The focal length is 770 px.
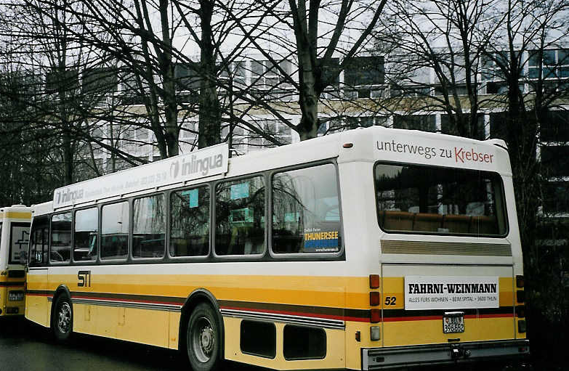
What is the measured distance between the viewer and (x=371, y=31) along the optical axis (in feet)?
49.6

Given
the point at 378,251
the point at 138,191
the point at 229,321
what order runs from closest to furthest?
the point at 378,251
the point at 229,321
the point at 138,191

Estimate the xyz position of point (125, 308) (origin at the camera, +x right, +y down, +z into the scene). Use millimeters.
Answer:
(-2377, 1835, 11453)

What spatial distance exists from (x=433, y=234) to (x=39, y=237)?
9.55m

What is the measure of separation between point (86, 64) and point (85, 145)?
11.3 m

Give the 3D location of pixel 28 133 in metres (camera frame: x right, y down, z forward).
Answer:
(-5.20, -1.06, 15.60)

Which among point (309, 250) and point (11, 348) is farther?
point (11, 348)

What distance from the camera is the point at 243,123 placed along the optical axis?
14.2 metres

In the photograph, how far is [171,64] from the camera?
1566 centimetres

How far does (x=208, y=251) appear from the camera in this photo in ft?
31.7

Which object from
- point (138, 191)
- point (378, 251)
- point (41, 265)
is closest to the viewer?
point (378, 251)

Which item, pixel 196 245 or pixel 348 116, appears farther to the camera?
pixel 348 116

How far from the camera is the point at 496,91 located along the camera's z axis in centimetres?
1653

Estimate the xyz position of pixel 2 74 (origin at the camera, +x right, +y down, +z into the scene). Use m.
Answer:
(-5.21, -2.05, 14.18)

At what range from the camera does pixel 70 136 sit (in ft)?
52.7

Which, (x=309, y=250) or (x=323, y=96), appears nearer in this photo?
(x=309, y=250)

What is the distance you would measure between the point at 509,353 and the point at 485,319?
1.59 feet

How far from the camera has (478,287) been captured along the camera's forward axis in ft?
26.6

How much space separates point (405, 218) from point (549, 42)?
9.34 meters

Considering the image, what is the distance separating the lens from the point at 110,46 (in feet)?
44.2

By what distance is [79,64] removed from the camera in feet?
48.0

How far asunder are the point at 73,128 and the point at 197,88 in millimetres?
2691

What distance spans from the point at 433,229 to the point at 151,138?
28.8 meters
